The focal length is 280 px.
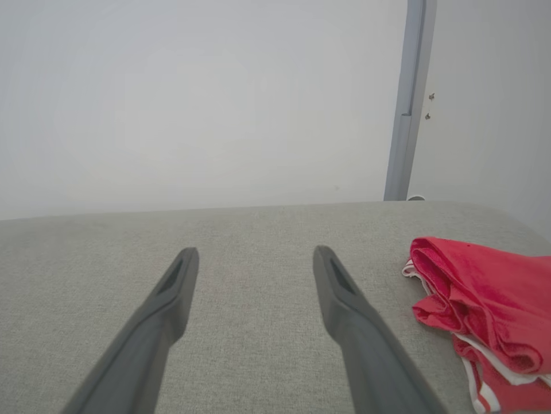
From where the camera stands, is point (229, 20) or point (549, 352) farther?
point (229, 20)

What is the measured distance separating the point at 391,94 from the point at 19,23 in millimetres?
758

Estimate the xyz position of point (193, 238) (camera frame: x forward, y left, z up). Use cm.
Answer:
(39.5, 11.8, -4.5)

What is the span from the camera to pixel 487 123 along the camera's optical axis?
0.675m

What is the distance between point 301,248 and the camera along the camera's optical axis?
0.364 meters

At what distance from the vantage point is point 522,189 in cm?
75.5

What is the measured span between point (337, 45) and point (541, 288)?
49.2cm

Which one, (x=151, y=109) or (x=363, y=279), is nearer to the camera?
(x=363, y=279)

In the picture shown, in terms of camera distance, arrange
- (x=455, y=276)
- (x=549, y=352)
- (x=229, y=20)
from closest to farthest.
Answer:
(x=549, y=352)
(x=455, y=276)
(x=229, y=20)

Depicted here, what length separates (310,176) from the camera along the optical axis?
67.0 centimetres

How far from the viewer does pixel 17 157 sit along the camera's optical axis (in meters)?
0.630

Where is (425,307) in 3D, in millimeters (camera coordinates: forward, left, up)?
(259, -131, -88)

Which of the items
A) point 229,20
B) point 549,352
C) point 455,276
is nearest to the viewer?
point 549,352

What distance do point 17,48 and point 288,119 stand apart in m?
0.584

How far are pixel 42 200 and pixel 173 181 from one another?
1.225ft

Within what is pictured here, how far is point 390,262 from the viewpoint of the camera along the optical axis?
1.106ft

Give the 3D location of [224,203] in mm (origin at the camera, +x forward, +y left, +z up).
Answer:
(700, 128, 9)

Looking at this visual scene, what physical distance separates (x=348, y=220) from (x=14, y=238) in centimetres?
56.5

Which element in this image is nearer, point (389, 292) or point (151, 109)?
point (389, 292)

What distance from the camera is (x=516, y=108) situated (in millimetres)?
661

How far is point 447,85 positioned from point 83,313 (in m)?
0.771

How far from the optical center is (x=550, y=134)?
2.255 feet

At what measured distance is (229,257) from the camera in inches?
13.78
